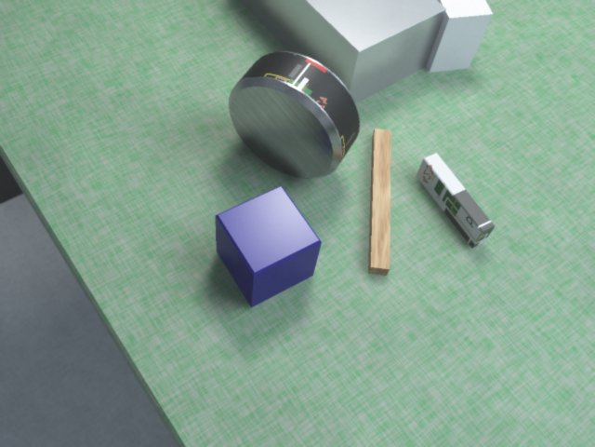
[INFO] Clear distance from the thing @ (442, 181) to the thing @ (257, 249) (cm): 10.8cm
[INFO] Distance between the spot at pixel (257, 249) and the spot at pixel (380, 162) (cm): 13.4cm
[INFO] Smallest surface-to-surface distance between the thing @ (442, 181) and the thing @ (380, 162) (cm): 2.0cm
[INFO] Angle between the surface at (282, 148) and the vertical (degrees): 0°
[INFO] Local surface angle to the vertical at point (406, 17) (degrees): 90°
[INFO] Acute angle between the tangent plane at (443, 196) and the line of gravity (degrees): 0°
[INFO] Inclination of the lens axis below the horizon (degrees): 58°
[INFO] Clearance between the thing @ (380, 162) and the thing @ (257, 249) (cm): 3.6cm
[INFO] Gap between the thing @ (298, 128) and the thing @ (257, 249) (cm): 3.6cm
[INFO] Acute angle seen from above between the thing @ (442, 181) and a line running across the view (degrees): 61°
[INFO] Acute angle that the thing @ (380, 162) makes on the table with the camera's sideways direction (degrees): 85°
